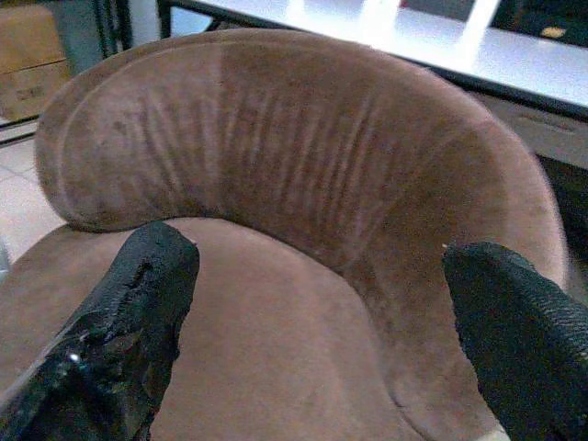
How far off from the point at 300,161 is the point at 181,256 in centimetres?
61.3

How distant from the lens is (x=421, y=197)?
1.866 feet

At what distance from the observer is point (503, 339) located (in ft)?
0.260

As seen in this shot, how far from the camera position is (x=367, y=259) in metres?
0.654

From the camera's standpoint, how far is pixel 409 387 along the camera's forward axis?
20.07 inches

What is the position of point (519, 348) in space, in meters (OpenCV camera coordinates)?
(0.044, 0.026, 0.074)

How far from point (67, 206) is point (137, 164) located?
144 millimetres

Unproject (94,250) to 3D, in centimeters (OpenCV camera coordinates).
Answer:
(-36.4, 5.9, 68.2)

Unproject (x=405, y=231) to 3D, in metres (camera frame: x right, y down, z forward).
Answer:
(0.171, 0.020, 0.579)

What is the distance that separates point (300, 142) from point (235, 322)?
33.1 centimetres

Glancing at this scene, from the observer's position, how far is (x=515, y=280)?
77mm

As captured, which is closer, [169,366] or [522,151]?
[169,366]

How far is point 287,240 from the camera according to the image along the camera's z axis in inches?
30.00

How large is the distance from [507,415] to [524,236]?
44.6 cm

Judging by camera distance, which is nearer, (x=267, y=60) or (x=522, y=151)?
(x=522, y=151)

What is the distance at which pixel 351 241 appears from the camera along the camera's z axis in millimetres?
676

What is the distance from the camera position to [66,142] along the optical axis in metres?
0.635

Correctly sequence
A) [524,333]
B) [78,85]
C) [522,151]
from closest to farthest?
[524,333] < [522,151] < [78,85]

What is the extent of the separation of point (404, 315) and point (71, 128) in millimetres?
618

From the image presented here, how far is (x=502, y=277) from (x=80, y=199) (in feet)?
2.416

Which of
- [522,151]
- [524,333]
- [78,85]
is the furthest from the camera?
[78,85]

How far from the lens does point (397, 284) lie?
1.880 feet

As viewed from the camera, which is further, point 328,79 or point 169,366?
point 328,79
